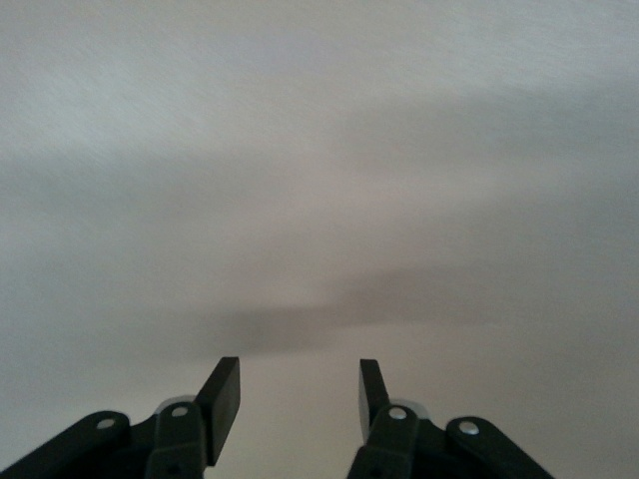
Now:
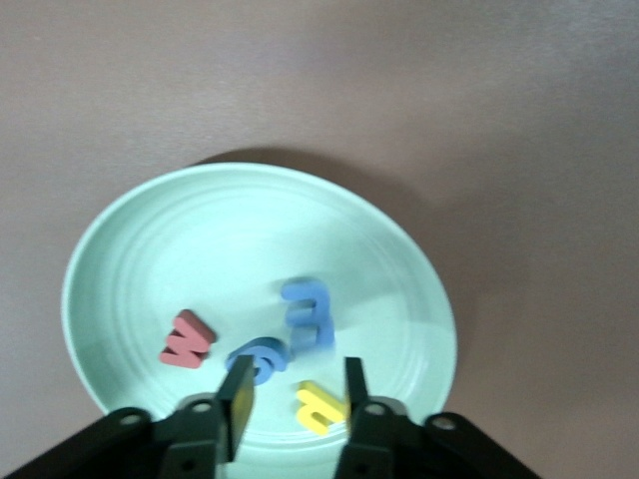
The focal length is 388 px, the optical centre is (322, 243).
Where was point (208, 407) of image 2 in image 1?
on the gripper
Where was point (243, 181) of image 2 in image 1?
out of view
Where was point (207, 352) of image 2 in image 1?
out of view
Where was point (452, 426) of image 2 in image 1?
on the gripper
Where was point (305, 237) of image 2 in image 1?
out of view
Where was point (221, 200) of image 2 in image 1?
out of view
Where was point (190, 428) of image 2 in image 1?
on the gripper
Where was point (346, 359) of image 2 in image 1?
on the gripper
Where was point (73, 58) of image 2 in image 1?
out of view
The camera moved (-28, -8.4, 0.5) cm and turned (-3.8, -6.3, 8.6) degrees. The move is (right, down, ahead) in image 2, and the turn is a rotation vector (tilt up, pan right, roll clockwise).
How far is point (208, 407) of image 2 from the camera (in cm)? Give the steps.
In image 1: it moves with the camera, so can't triangulate
Depth by eye ~ 11.6 cm
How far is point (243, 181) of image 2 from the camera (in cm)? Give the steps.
In image 1: out of view, so can't triangulate
Depth by eye ~ 17.5 cm
